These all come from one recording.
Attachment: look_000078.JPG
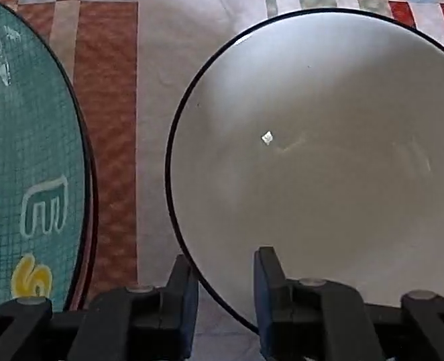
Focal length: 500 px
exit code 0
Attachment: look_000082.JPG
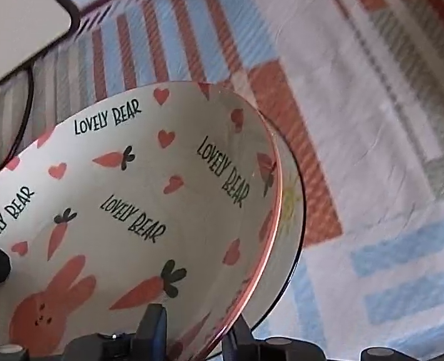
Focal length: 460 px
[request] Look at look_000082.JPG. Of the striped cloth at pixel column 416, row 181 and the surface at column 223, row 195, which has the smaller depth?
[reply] The surface at column 223, row 195.
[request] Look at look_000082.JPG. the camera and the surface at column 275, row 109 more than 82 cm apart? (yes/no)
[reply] No.
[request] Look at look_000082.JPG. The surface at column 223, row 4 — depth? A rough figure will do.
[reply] 43 cm.
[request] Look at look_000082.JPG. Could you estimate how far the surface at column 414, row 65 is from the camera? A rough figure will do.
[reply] 32 cm.
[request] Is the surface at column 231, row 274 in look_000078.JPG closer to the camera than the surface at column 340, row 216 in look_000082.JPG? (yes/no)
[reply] Yes.
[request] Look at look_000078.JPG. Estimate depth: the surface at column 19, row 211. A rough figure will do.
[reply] 17 cm.
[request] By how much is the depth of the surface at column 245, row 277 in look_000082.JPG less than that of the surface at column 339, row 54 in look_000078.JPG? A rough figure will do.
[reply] 3 cm.
